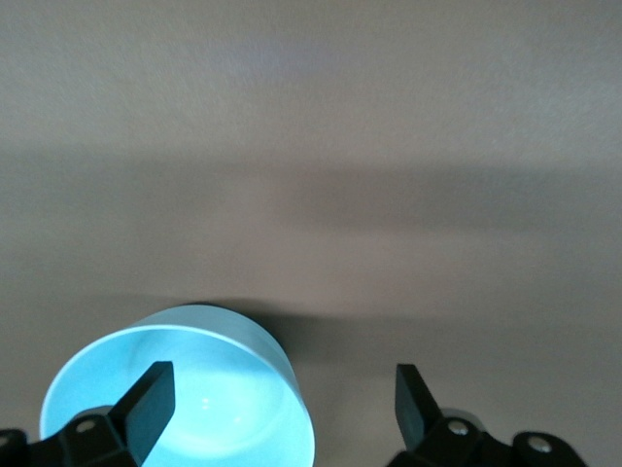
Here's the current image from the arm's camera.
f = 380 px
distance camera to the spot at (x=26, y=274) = 190 mm.
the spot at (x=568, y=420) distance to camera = 208 mm.
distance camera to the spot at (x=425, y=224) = 182 mm.
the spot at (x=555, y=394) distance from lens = 204 mm.
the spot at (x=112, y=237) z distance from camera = 185 mm.
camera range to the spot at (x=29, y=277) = 190 mm.
